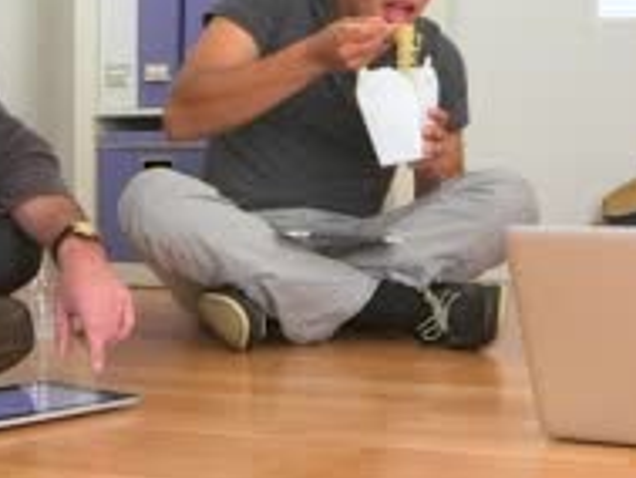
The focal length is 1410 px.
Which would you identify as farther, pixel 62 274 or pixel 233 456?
pixel 62 274

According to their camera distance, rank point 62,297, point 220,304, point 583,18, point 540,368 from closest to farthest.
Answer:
point 540,368, point 62,297, point 220,304, point 583,18

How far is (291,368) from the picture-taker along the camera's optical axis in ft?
6.65

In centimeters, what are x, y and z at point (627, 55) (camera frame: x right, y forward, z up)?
(72, 324, 43)

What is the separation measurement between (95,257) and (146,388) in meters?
0.20

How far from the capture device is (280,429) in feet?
5.24

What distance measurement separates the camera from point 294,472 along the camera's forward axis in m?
1.38

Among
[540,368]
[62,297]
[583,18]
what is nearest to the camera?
[540,368]

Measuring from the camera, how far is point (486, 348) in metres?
2.18

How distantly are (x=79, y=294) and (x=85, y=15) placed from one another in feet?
5.60

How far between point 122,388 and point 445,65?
0.89m

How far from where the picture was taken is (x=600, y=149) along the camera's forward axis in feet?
10.7

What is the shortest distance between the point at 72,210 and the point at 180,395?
0.28 m

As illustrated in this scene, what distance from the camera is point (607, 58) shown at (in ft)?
10.7

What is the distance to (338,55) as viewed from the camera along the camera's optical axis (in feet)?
6.77

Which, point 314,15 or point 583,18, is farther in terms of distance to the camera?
point 583,18

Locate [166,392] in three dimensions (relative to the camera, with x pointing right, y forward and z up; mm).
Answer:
(-192, 1852, -194)

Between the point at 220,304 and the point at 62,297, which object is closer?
the point at 62,297

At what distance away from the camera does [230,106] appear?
87.7 inches

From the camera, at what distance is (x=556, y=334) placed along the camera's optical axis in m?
1.41

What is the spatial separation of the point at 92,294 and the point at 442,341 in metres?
0.67

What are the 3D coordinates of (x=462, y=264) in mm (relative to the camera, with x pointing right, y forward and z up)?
(239, 2327, -41)

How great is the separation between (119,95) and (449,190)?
120 centimetres
